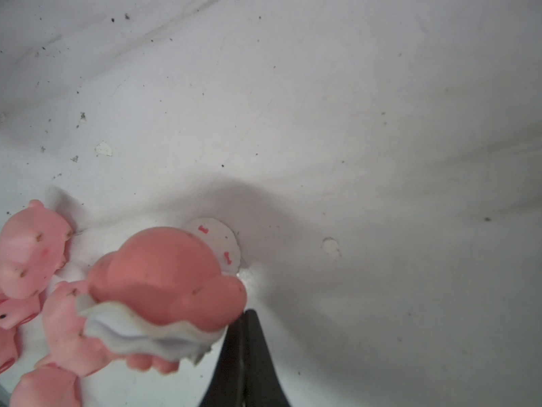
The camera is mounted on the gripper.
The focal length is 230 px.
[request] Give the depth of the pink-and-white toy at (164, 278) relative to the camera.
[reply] About 66 mm from the camera.
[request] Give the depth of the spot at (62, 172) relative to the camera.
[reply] About 129 mm from the camera.
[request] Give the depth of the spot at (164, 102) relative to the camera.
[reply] About 117 mm from the camera.
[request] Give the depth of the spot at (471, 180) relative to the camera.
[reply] About 100 mm from the camera.
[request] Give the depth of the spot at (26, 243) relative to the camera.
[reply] About 107 mm from the camera.
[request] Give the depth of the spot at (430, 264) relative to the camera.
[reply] About 104 mm from the camera.
